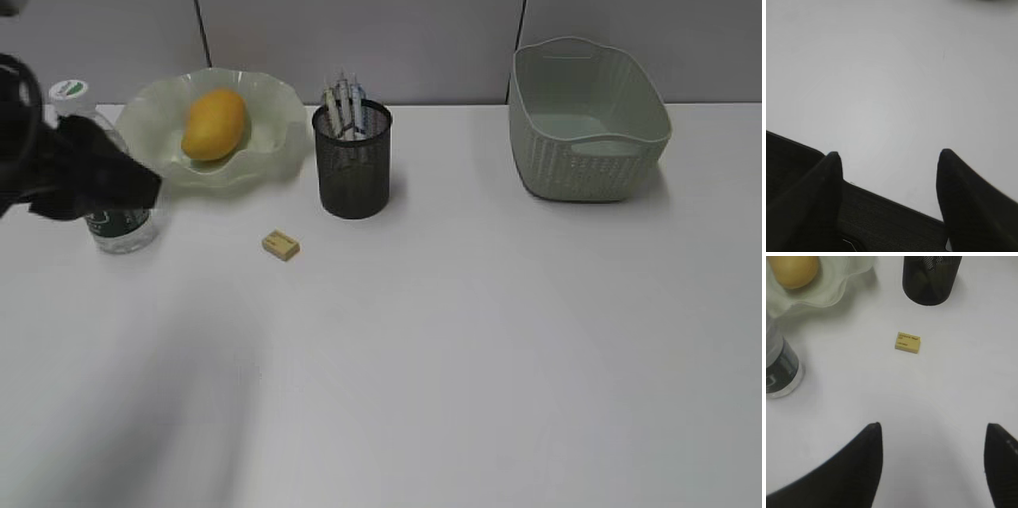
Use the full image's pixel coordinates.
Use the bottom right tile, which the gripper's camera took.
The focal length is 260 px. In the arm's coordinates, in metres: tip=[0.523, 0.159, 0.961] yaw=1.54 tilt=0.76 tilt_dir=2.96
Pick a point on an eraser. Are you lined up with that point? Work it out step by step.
Eraser: pixel (907, 342)
Where the gripper would land if it went straight down: (906, 463)
Gap right in the picture ≈ -0.005 m
Gap up in the picture ≈ 0.151 m
Picture right, in the arm's axes = (cos(yaw), sin(yaw)) = (cos(1.54), sin(1.54)) = (0.031, 1.000)
Picture up, in the arm's axes = (-sin(yaw), cos(yaw)) = (-1.000, 0.031)
Move = gap right × picture right + gap up × picture up = -0.005 × (0.031, 1.000) + 0.151 × (-1.000, 0.031) = (-0.151, 0.000) m
New position = tip + move = (0.523, 0.159) + (-0.151, 0.000) = (0.372, 0.159) m
Distance to move = √((-0.151)² + 0.000²) = 0.151 m
Lined up (within 0.02 m)? 0.151 ≥ 0.02, so no
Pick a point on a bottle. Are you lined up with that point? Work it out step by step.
Bottle: pixel (775, 366)
Where the gripper would land if it went straight down: (906, 463)
Gap right in the picture ≈ -0.134 m
Gap up in the picture ≈ 0.085 m
Picture right, in the arm's axes = (cos(yaw), sin(yaw)) = (cos(1.54), sin(1.54)) = (0.031, 1.000)
Picture up, in the arm's axes = (-sin(yaw), cos(yaw)) = (-1.000, 0.031)
Move = gap right × picture right + gap up × picture up = -0.134 × (0.031, 1.000) + 0.085 × (-1.000, 0.031) = (-0.089, -0.131) m
New position = tip + move = (0.523, 0.159) + (-0.089, -0.131) = (0.434, 0.028) m
Distance to move = √((-0.089)² + (-0.131)²) = 0.158 m
Lined up (within 0.02 m)? 0.158 ≥ 0.02, so no
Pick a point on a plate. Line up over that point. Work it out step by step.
Plate: pixel (830, 293)
Where the gripper would land if it went straight down: (906, 463)
Gap right in the picture ≈ -0.108 m
Gap up in the picture ≈ 0.208 m
Picture right, in the arm's axes = (cos(yaw), sin(yaw)) = (cos(1.54), sin(1.54)) = (0.031, 1.000)
Picture up, in the arm's axes = (-sin(yaw), cos(yaw)) = (-1.000, 0.031)
Move = gap right × picture right + gap up × picture up = -0.108 × (0.031, 1.000) + 0.208 × (-1.000, 0.031) = (-0.211, -0.102) m
New position = tip + move = (0.523, 0.159) + (-0.211, -0.102) = (0.312, 0.057) m
Distance to move = √((-0.211)² + (-0.102)²) = 0.234 m
Lined up already (within 0.02 m)? 0.234 ≥ 0.02, so no
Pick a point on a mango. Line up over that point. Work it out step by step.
Mango: pixel (792, 269)
Where the gripper would land if it went straight down: (906, 463)
Gap right in the picture ≈ -0.153 m
Gap up in the picture ≈ 0.227 m
Picture right, in the arm's axes = (cos(yaw), sin(yaw)) = (cos(1.54), sin(1.54)) = (0.031, 1.000)
Picture up, in the arm's axes = (-sin(yaw), cos(yaw)) = (-1.000, 0.031)
Move = gap right × picture right + gap up × picture up = -0.153 × (0.031, 1.000) + 0.227 × (-1.000, 0.031) = (-0.232, -0.146) m
New position = tip + move = (0.523, 0.159) + (-0.232, -0.146) = (0.291, 0.013) m
Distance to move = √((-0.232)² + (-0.146)²) = 0.274 m
Lined up already (within 0.02 m)? 0.274 ≥ 0.02, so no
